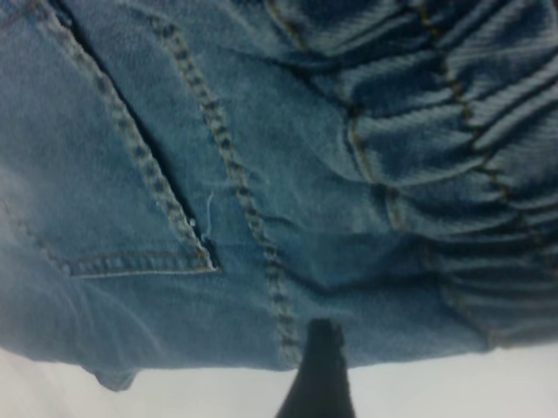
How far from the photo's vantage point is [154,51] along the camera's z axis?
16.5 centimetres

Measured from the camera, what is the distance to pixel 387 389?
229 millimetres

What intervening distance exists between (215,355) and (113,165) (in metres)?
0.09

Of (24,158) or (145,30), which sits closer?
(145,30)

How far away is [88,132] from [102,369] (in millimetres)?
159

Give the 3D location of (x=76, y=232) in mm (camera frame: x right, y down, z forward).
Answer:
(-93, 9, 252)

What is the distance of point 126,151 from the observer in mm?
196

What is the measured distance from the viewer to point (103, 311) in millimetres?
281

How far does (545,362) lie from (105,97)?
174 millimetres

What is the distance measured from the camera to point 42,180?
0.24 meters

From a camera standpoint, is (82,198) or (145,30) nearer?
(145,30)

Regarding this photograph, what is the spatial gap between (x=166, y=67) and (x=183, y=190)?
0.05 m

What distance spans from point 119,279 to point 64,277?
0.171 feet

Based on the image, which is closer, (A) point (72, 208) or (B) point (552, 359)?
(B) point (552, 359)

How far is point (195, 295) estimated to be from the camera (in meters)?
0.22

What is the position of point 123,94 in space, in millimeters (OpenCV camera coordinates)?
(-52, -41, 182)

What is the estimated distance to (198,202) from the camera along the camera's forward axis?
19.4 cm

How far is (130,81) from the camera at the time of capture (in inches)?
6.99

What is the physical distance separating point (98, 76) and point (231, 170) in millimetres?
57

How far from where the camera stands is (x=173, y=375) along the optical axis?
0.33 meters

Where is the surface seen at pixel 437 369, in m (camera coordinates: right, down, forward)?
(0.063, 0.060, 0.206)
